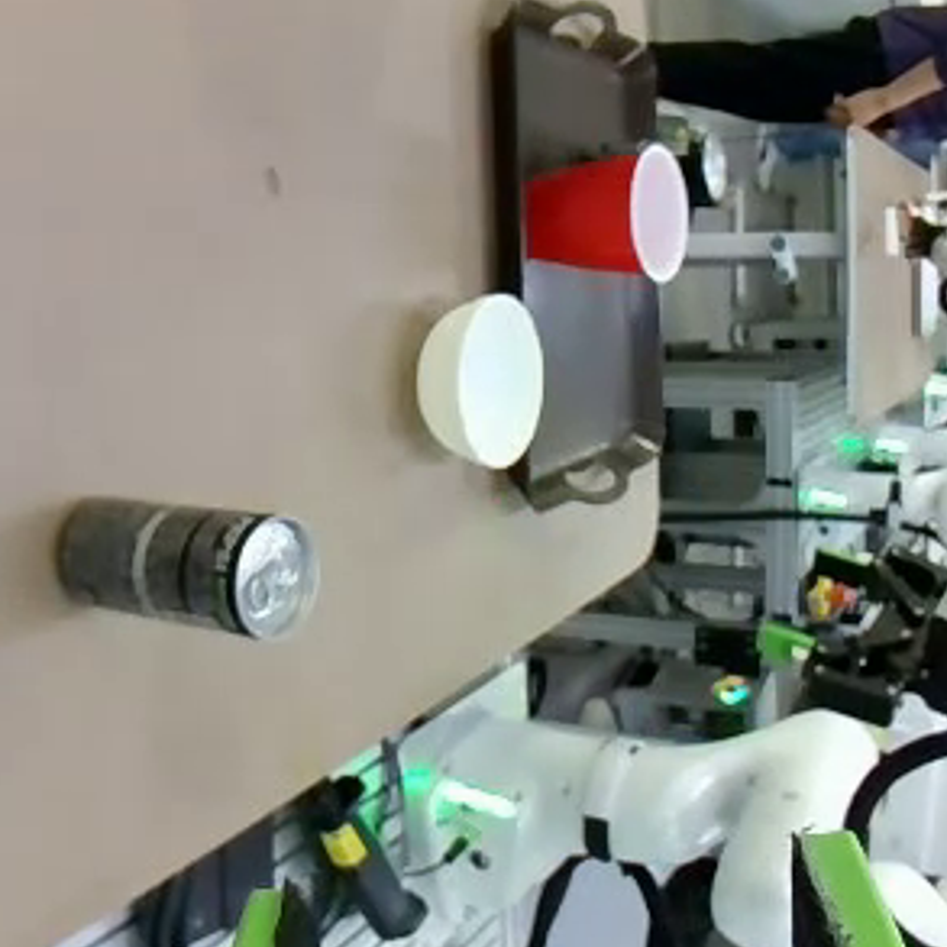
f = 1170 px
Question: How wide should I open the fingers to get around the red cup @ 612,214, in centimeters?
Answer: Looks like 9.2 centimeters.

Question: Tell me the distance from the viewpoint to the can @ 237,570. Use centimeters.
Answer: Roughly 49.9 centimeters.

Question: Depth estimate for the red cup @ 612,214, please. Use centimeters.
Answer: I'd say 94.0 centimeters.

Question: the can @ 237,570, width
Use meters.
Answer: That'd be about 0.051 meters.

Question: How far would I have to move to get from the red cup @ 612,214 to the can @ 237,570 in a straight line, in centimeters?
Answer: Somewhere around 55.0 centimeters.

